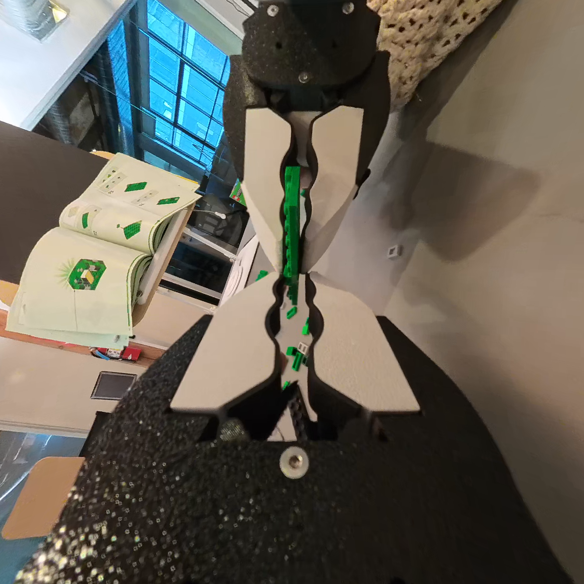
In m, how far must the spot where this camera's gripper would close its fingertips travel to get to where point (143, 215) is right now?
0.42

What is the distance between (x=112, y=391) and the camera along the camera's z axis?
2.39 m

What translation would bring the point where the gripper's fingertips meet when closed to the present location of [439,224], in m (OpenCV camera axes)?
(0.087, -0.031, 0.003)

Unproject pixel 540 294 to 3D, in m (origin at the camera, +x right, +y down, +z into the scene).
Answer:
(0.096, 0.001, 0.095)

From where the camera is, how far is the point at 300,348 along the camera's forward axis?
0.22 meters

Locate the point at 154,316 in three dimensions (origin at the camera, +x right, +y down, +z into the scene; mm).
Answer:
(-1979, 356, 3523)

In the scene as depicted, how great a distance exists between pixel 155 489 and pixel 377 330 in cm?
7.4

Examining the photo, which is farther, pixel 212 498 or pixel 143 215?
pixel 143 215

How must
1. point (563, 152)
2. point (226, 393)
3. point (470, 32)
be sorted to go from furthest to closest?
point (470, 32) > point (563, 152) > point (226, 393)

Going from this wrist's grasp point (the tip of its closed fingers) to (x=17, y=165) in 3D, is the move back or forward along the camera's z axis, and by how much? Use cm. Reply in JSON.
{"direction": "forward", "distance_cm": 31.3}

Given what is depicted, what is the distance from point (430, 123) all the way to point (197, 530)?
0.837 ft

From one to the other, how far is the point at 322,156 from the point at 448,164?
89 mm

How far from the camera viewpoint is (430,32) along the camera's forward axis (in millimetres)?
176

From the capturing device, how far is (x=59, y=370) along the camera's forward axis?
115.12 inches

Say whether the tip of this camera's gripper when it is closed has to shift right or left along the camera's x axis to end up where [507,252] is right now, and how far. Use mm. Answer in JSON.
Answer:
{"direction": "right", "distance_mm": 96}

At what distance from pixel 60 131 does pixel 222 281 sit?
283.7 centimetres

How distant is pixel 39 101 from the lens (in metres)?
2.20

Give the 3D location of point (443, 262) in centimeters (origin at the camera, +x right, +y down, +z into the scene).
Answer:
(8.3, -1.6, 13.5)

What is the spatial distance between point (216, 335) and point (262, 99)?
134 millimetres

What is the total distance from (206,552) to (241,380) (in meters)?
0.04

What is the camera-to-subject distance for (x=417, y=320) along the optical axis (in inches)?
5.34

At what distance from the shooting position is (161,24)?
3.55m

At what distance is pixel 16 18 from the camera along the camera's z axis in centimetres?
209.7

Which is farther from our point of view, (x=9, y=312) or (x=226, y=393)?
(x=9, y=312)

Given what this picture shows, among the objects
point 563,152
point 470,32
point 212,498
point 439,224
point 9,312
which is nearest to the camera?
point 212,498

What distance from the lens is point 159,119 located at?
15.564 ft
